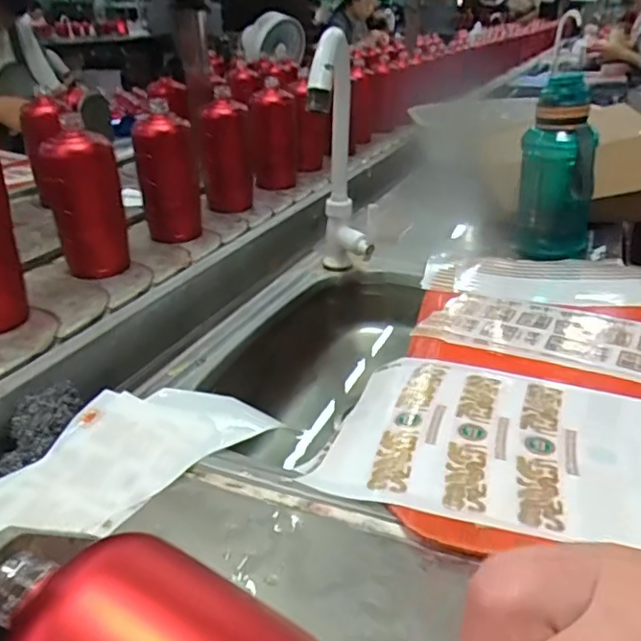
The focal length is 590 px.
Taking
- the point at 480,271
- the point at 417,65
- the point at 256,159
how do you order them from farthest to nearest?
the point at 417,65 → the point at 256,159 → the point at 480,271

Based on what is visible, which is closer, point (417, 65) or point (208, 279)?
point (208, 279)

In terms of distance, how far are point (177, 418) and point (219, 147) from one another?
0.55m

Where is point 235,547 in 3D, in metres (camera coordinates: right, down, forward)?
(-0.056, 0.149, 0.391)

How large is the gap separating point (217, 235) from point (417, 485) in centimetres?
54.9

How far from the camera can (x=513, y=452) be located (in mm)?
443

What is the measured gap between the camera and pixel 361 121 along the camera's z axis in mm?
1473

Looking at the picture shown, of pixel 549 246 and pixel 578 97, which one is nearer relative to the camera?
pixel 578 97

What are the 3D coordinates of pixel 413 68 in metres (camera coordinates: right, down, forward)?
(0.246, -0.669, 1.578)

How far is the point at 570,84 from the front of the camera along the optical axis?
2.405 feet

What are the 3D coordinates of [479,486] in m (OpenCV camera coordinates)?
(0.110, 0.115, 0.411)

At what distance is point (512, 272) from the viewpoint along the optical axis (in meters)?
0.77

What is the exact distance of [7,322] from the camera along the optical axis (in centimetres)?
61.3

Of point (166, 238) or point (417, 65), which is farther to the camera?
point (417, 65)

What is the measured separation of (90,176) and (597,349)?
0.57 m

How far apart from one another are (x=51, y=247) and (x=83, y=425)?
0.38 m

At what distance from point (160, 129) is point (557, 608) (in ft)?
2.45

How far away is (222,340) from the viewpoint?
0.64 m

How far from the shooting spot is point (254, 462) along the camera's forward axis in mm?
459

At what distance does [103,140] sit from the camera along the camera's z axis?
2.240 feet

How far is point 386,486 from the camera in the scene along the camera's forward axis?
415 millimetres

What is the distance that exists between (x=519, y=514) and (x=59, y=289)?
0.56 meters

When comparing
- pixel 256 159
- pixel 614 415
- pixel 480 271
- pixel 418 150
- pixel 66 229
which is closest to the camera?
pixel 614 415
